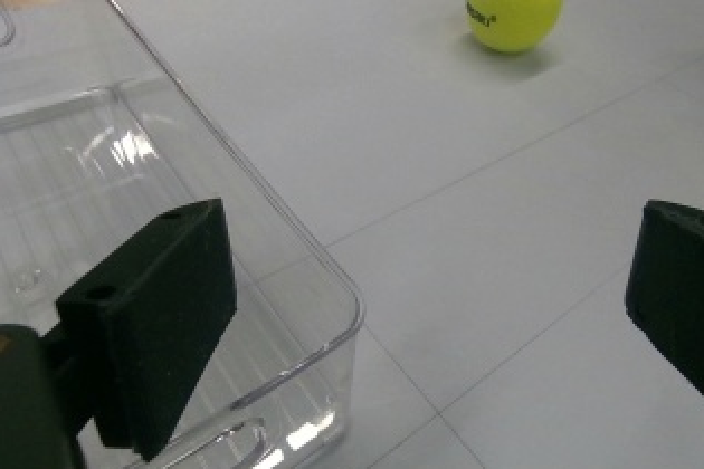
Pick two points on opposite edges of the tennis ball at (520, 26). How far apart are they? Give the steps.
Physical span ≈ 5.3 cm
Edge pixels: (472, 26), (550, 26)
Span in pixels = 550 − 472 = 78 px
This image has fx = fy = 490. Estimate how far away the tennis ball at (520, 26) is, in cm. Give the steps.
Distance = focal length × physical span ÷ span in pixels = 490 × 5.3 ÷ 78 = 33.3 cm
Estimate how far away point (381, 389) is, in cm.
18.7
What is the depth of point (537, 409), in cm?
18.8
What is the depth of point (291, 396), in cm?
18.0
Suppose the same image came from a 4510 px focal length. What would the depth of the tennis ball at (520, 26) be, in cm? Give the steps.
Distance = focal length × physical span ÷ span in pixels = 4510 × 5.3 ÷ 78 = 306.4 cm
